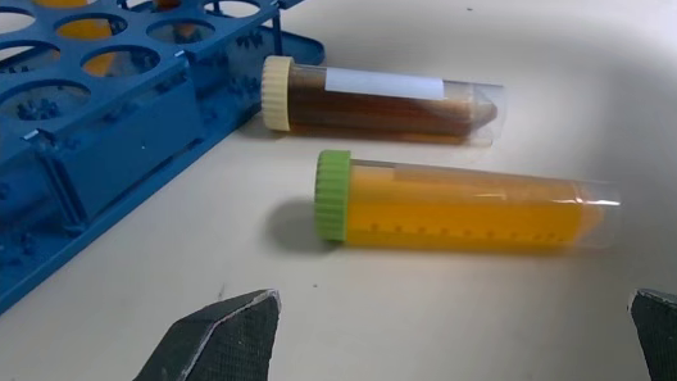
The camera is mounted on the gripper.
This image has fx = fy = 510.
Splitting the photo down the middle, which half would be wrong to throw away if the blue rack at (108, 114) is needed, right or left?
left
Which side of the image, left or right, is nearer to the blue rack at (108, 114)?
left
